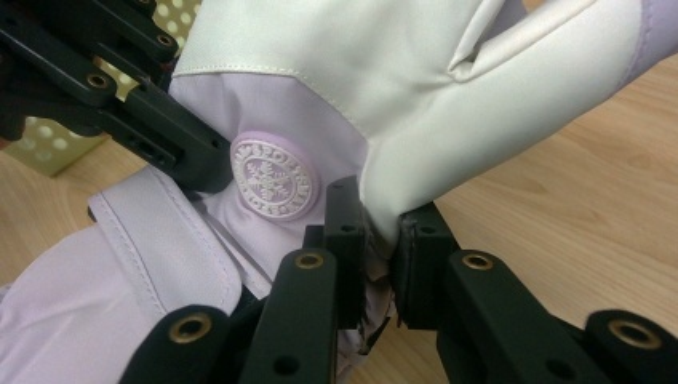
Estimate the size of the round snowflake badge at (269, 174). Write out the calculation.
Actual size ~ 2.7 cm
Endpoints: (235, 140), (305, 210)
Size in the image = sqrt((305 - 235)**2 + (210 - 140)**2) = 99 px
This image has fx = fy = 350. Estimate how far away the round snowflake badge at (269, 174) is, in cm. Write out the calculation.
Distance = focal length * actual size / size in the image = 350 * 2.7 / 99 = 9.5 cm
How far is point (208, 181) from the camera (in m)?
0.103
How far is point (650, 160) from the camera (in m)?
0.236
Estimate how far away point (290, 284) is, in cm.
6.2
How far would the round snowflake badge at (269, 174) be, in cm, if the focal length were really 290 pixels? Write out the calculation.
Distance = focal length * actual size / size in the image = 290 * 2.7 / 99 = 7.9 cm
